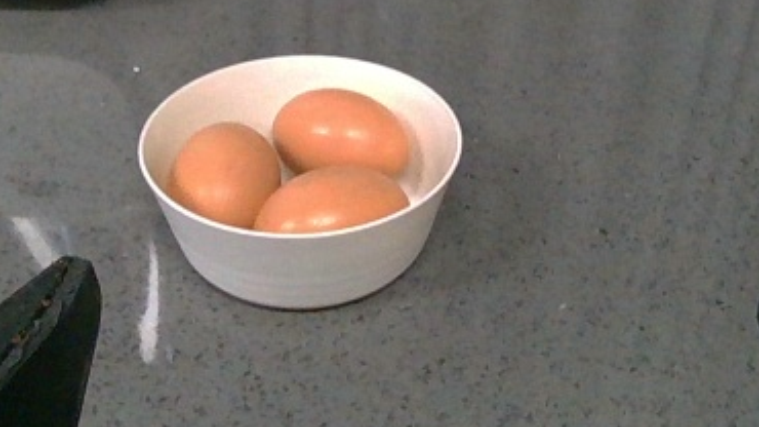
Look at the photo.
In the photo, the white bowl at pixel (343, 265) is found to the left of the gripper.
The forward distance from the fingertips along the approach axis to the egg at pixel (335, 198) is 147 millimetres.
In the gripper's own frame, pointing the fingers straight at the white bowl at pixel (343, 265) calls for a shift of 10 millimetres to the left and 114 millimetres down.
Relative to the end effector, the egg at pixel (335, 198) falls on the left.
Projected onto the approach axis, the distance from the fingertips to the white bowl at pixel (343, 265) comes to 130 millimetres.
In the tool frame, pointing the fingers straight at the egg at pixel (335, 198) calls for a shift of 13 millimetres to the left and 99 millimetres down.
